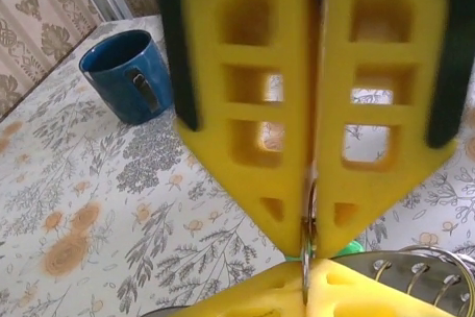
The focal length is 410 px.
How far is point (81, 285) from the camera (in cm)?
35.0
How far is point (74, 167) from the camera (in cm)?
47.4
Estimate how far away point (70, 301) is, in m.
0.341
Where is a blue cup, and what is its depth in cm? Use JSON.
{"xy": [123, 67], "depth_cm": 44.4}
